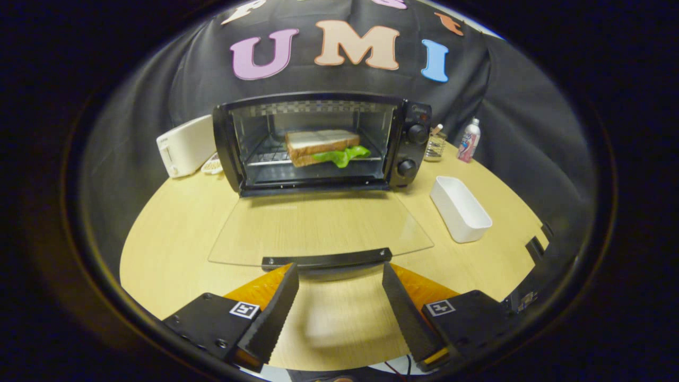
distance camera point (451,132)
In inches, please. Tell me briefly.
Somewhere near 31.1 in.
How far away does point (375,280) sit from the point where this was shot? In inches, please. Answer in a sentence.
Its depth is about 7.5 in.
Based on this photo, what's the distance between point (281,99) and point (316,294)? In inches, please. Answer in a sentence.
It's about 11.0 in.
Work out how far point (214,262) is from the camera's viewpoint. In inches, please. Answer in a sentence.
I'd say 7.1 in.
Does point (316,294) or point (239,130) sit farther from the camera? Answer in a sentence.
Point (239,130) sits farther back.
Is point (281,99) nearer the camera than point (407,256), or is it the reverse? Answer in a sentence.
Point (281,99) is closer.
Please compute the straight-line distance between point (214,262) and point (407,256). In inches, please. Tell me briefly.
approx 10.9 in
